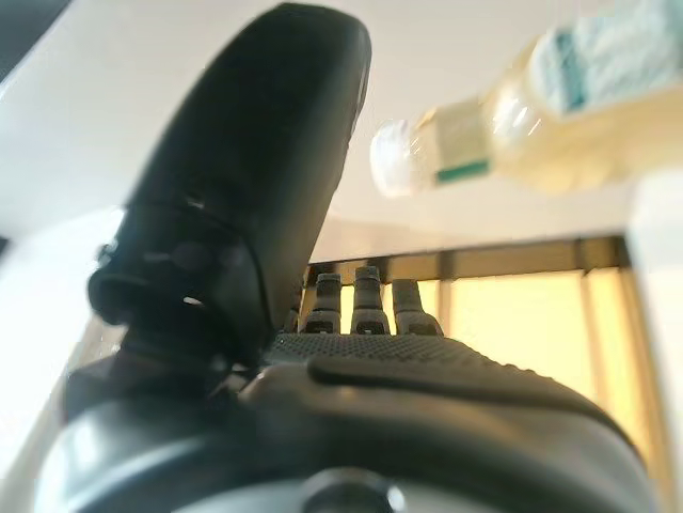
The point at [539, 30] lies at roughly 285 mm from the camera.
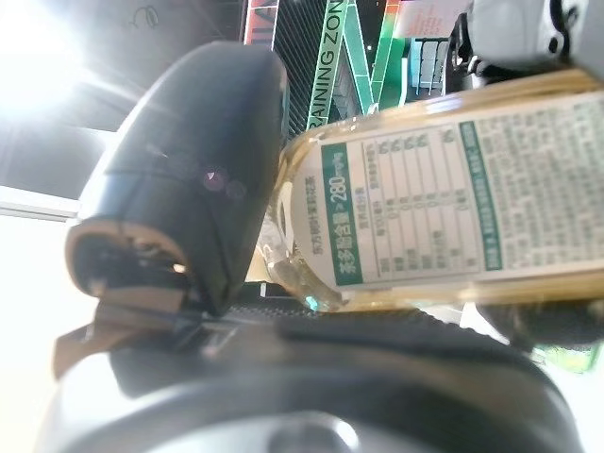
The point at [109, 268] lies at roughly 55 mm from the camera.
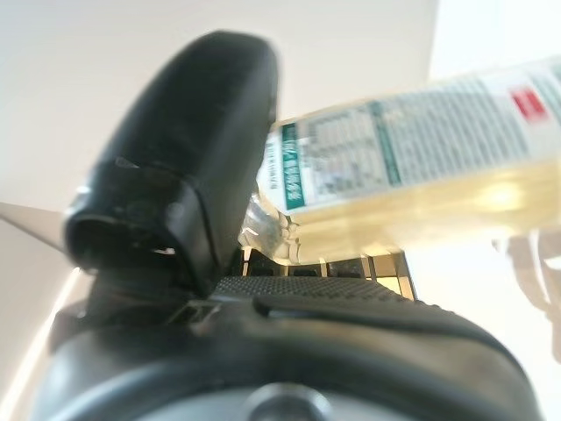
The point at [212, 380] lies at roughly 44 mm from the camera.
